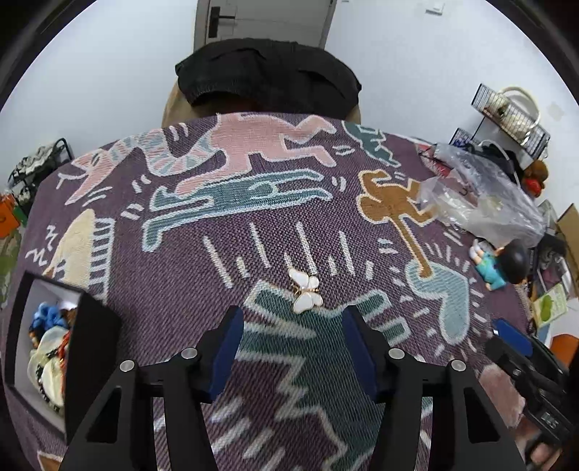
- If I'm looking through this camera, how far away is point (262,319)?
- 17.3 centimeters
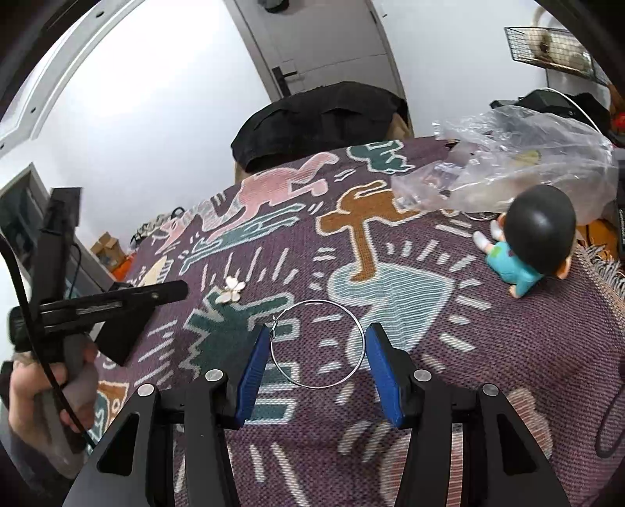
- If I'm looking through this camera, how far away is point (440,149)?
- 35.1 centimeters
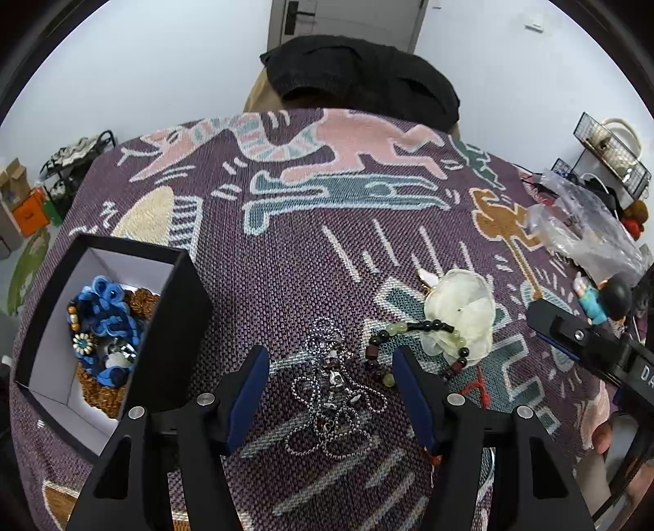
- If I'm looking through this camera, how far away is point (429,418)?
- 7.0 centimeters
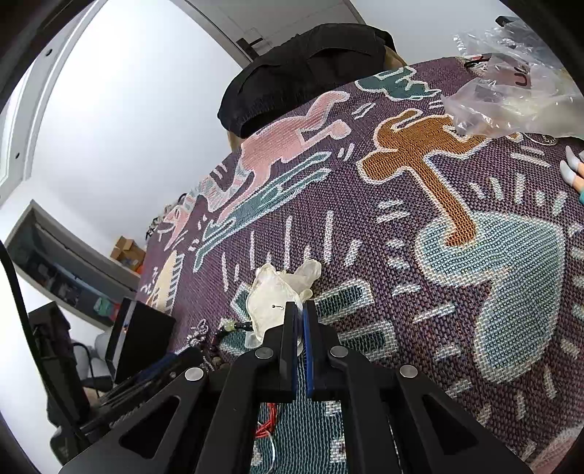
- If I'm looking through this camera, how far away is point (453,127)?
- 15.7 centimeters
